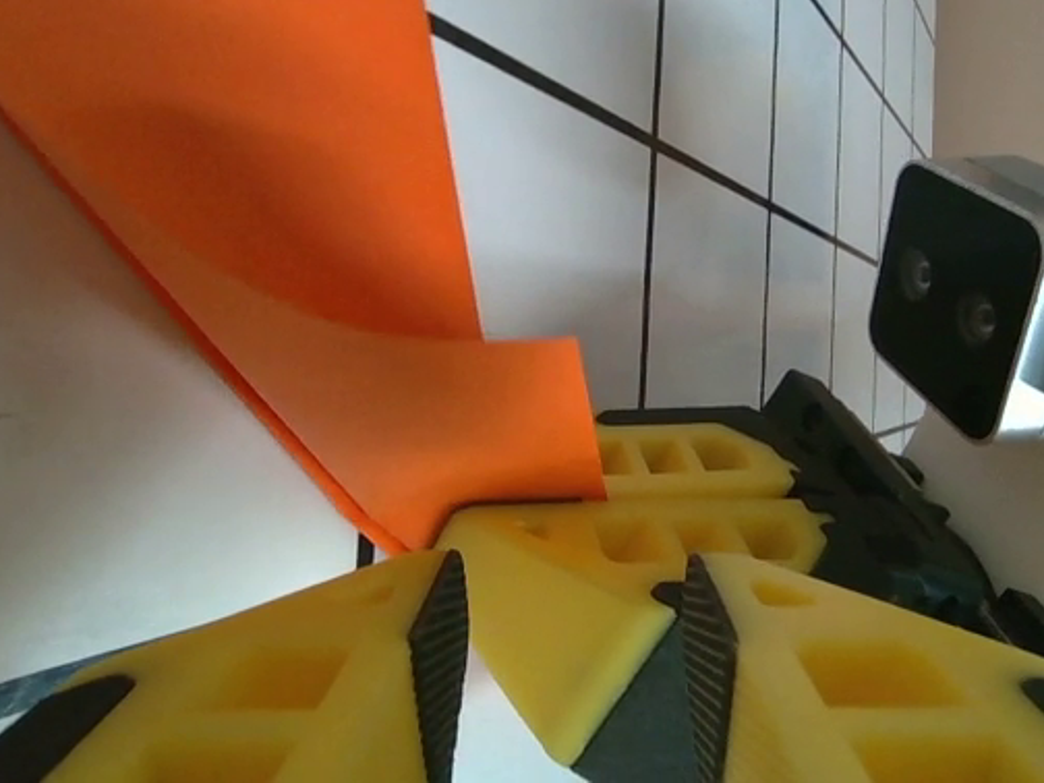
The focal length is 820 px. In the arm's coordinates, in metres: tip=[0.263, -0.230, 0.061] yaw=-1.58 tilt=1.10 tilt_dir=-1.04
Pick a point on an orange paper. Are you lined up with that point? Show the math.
Orange paper: at (201, 38)
Where the gripper would land if lowered straight down: (270, 526)
Offset right in the picture ~ -0.014 m
Offset up in the picture ~ 0.068 m
Picture right, in the arm's axes = (cos(yaw), sin(yaw)) = (cos(-1.58), sin(-1.58)) = (-0.009, -1.000)
Picture up, in the arm's axes = (-sin(yaw), cos(yaw)) = (1.000, -0.009)
Move = offset right * picture right + offset up * picture up = -0.014 * (-0.009, -1.000) + 0.068 * (1.000, -0.009) = (0.068, 0.013) m
Target = tip + move = (0.263, -0.230) + (0.068, 0.013) = (0.331, -0.217) m
Distance to move = sqrt(0.068**2 + 0.013**2) = 0.069 m
Lined up (within 0.02 m)? 0.069 >= 0.02, so no
